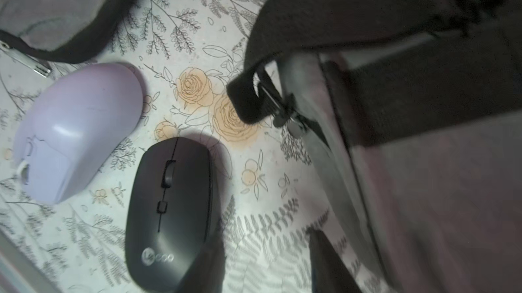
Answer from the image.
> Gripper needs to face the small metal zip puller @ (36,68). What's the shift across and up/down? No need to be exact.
Left 20 cm, then up 4 cm.
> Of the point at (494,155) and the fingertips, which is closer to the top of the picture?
The point at (494,155).
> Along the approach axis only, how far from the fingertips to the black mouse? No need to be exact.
3 cm.
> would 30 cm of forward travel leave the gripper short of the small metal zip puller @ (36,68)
No.
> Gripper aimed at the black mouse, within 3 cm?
No.
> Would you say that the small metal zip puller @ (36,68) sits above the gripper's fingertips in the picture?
Yes.
